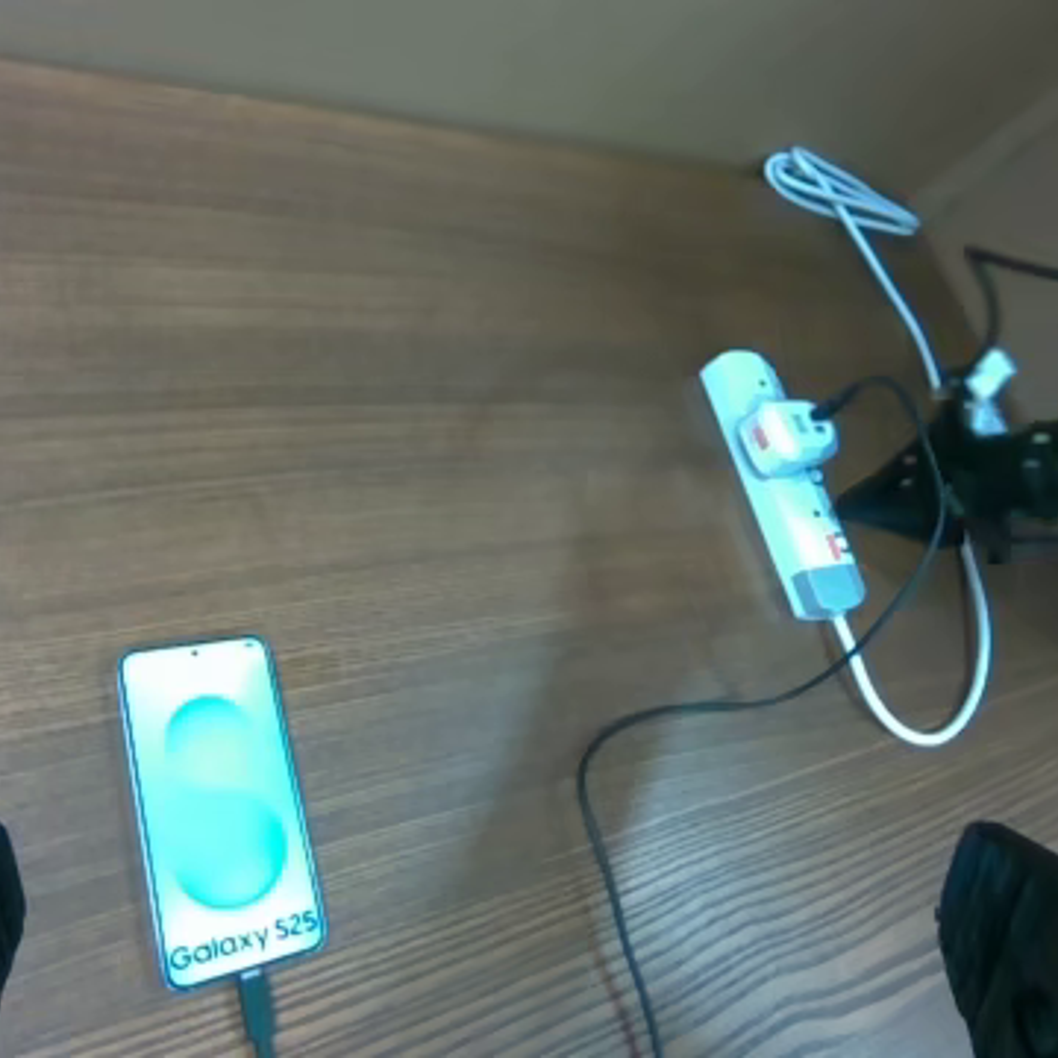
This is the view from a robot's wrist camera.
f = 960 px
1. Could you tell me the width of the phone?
Roughly 7.0 cm
